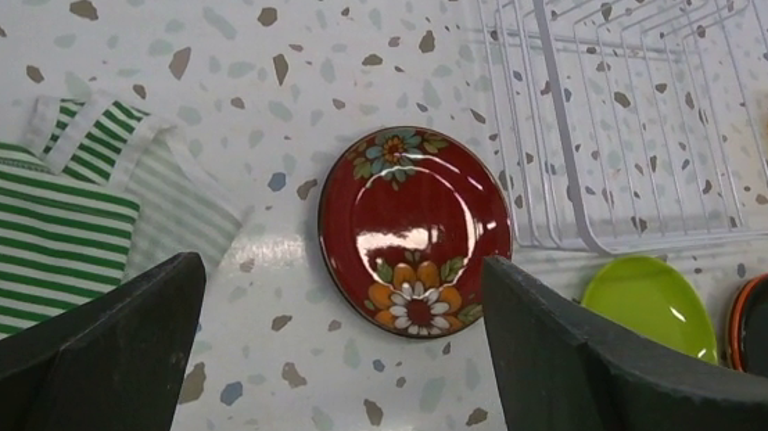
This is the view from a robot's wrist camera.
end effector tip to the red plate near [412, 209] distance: 27.4 centimeters
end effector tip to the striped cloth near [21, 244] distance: 25.6 centimeters
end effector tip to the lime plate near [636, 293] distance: 41.8 centimeters
